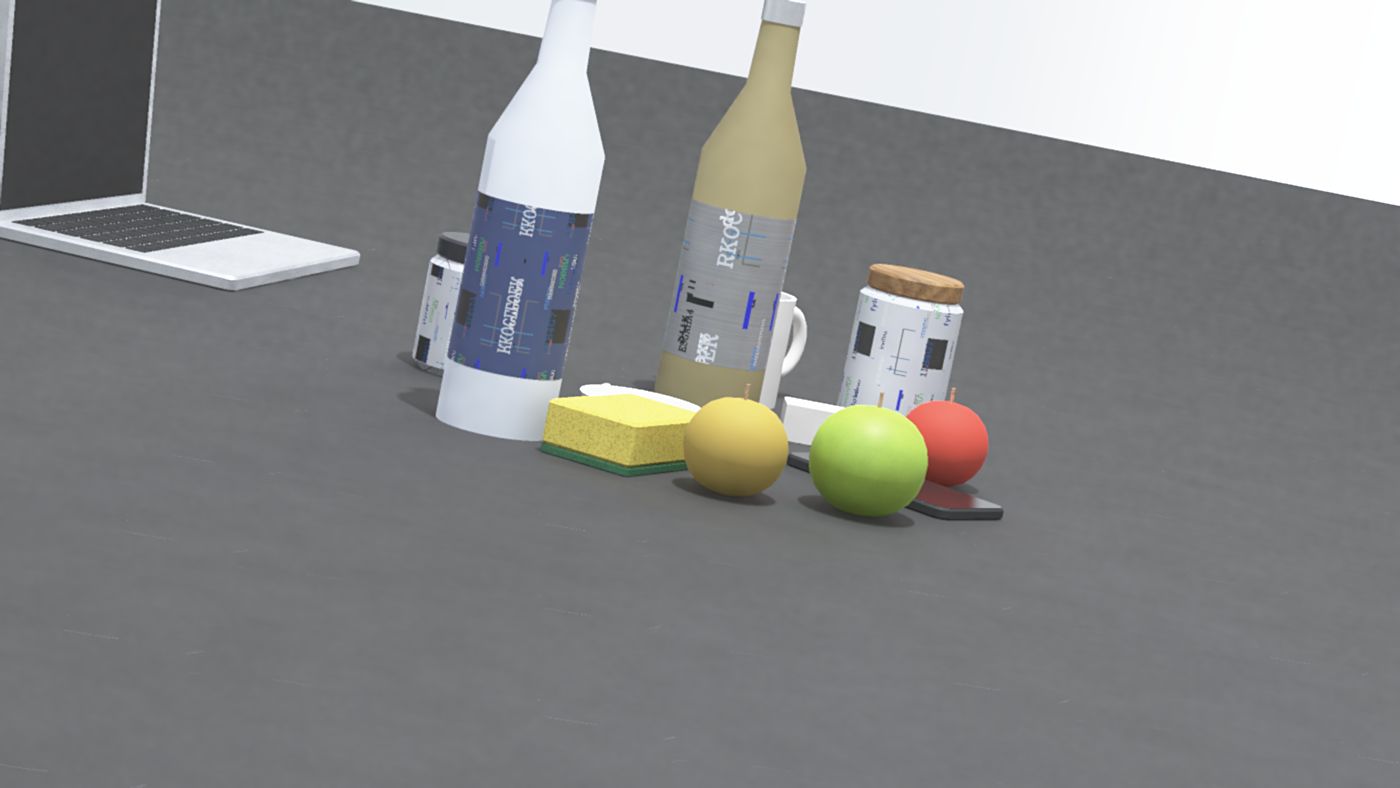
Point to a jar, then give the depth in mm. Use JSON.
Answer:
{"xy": [902, 339], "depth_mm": 2376}

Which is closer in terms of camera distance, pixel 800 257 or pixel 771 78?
pixel 771 78

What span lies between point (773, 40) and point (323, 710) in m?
1.033

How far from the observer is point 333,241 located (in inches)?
115.27

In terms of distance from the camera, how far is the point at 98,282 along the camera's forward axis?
2435mm

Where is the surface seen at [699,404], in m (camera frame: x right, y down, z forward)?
(0.000, 0.007, 2.358)

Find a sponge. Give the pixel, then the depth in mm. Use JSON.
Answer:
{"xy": [617, 433], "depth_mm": 2079}

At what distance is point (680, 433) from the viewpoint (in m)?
2.125

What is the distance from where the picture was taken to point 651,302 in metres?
2.945

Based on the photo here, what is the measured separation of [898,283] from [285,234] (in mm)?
738

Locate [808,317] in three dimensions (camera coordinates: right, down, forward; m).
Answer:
(0.100, -0.070, 3.061)

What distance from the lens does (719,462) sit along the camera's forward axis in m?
2.057

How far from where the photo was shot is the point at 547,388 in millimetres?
2140

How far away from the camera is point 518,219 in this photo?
6.919 ft

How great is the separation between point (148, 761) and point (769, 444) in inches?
32.51

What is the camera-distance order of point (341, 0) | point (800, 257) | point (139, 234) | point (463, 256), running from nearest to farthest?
point (463, 256), point (139, 234), point (800, 257), point (341, 0)

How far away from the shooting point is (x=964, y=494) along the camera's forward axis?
2.216 meters

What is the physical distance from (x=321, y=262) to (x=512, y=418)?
2.016 feet

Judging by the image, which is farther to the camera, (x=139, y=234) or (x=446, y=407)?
(x=139, y=234)
